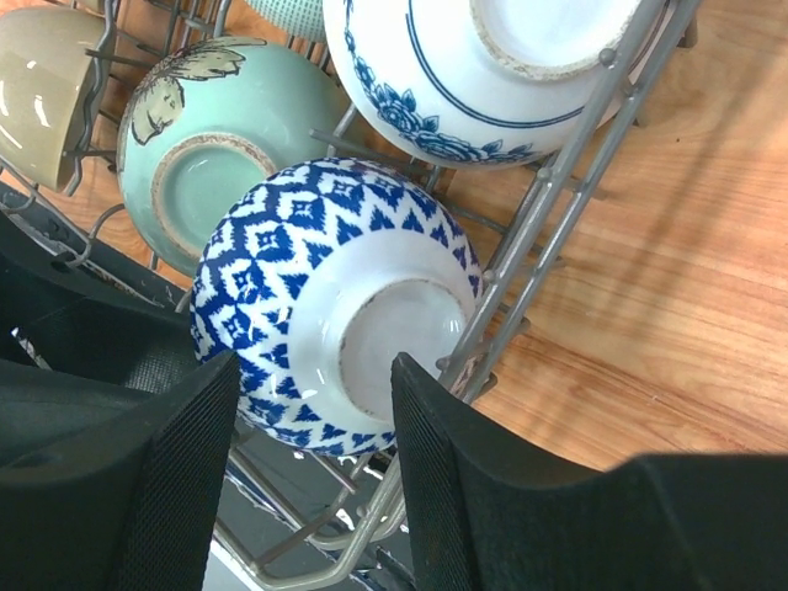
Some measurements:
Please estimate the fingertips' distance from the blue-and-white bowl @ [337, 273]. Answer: The gap from the gripper tips to the blue-and-white bowl @ [337, 273] is around 28 millimeters.
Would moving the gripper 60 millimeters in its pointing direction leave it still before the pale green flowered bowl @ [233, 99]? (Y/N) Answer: Y
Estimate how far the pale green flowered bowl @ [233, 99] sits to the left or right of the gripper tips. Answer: Seen from the wrist camera, the pale green flowered bowl @ [233, 99] is offset from the fingertips by 34 millimeters to the left.
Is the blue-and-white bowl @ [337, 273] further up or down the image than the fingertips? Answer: The blue-and-white bowl @ [337, 273] is further up in the image.
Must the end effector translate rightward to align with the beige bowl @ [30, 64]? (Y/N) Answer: N
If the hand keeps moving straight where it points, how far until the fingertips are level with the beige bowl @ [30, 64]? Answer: The remaining forward travel before the fingers are even with the beige bowl @ [30, 64] is 203 millimeters.
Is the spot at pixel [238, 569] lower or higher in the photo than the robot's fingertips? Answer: In the photo, the spot at pixel [238, 569] appears lower than the robot's fingertips.
